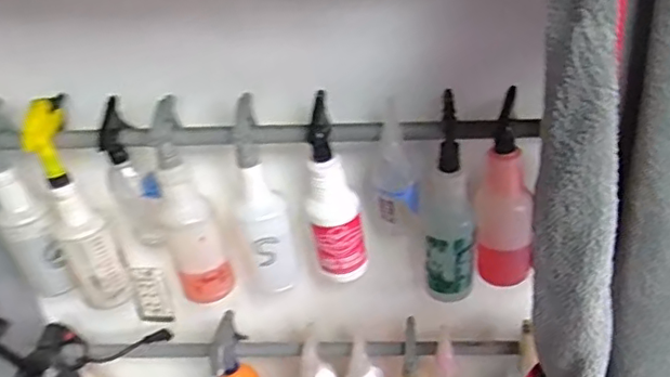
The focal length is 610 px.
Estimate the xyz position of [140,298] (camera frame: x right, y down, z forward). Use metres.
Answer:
(-0.358, 0.210, 1.177)

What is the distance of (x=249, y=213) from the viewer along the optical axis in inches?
36.38

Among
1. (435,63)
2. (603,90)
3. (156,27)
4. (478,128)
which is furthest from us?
(156,27)

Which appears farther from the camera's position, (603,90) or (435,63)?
(435,63)

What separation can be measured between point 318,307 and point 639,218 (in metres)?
0.747

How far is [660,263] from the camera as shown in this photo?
440 mm

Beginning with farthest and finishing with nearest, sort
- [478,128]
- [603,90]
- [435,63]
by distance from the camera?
1. [435,63]
2. [478,128]
3. [603,90]

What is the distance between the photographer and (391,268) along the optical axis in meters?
1.056

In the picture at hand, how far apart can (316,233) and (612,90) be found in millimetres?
583

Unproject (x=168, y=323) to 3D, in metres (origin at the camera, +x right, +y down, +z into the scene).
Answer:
(-0.309, 0.258, 1.178)

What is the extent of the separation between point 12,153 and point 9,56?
0.657 feet

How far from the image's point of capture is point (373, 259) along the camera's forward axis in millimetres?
1052

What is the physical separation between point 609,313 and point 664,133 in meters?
0.163

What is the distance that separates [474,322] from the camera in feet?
3.606

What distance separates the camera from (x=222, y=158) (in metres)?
1.001

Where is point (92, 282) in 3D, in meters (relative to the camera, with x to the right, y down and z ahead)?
(-0.382, 0.154, 1.018)

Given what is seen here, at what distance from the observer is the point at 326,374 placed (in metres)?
1.043

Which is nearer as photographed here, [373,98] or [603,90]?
[603,90]

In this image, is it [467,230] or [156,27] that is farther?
[156,27]

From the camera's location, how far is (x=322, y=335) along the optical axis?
45.11 inches

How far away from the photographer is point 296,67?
42.12 inches

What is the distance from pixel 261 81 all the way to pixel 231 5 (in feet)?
0.423

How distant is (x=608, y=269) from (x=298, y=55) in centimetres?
71.0
